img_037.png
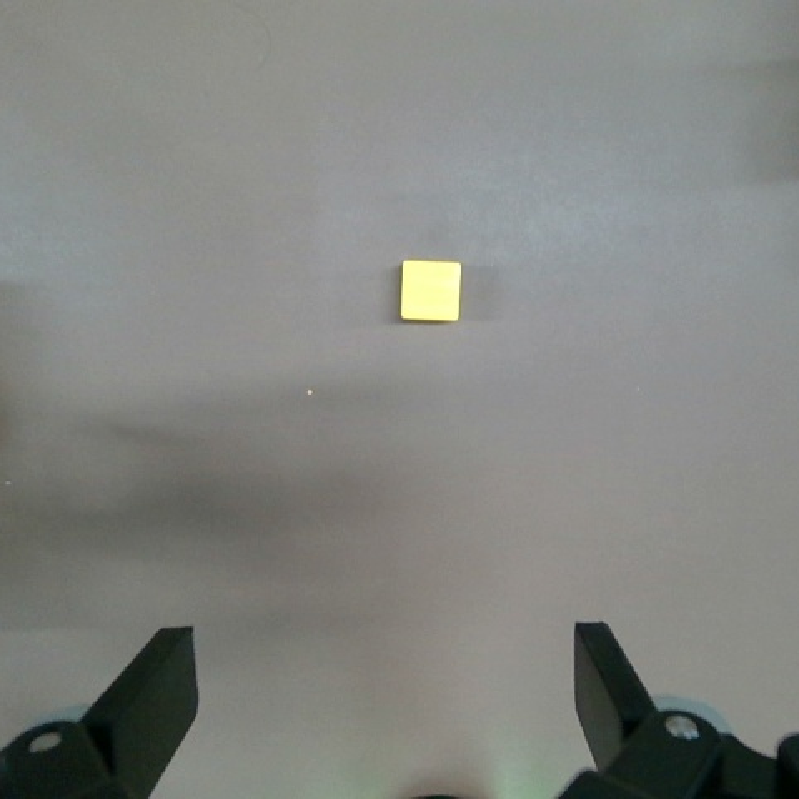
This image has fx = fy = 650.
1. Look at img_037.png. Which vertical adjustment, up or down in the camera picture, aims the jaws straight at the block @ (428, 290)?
up
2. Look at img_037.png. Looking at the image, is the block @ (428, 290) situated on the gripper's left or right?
right
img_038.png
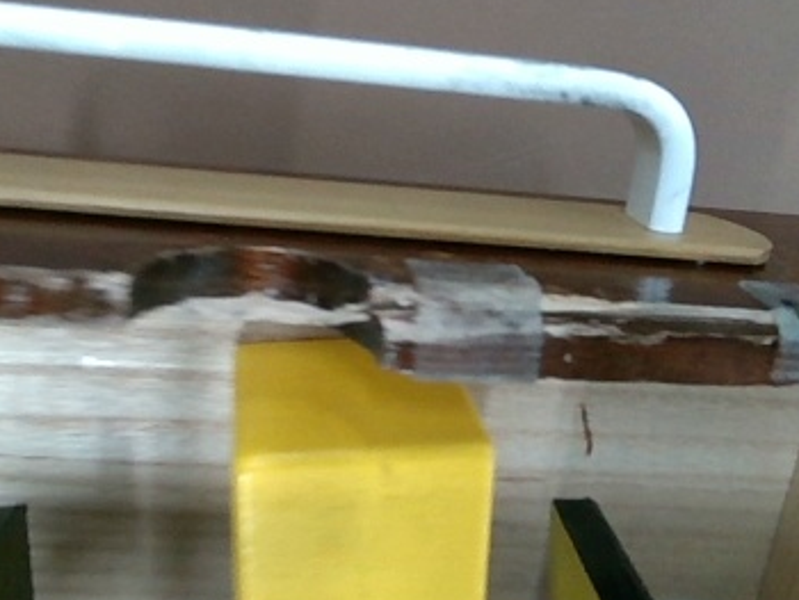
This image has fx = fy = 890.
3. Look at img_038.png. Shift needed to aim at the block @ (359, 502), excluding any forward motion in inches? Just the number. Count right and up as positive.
[+0.5, +0.1]
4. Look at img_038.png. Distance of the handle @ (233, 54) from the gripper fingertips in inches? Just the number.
3.4
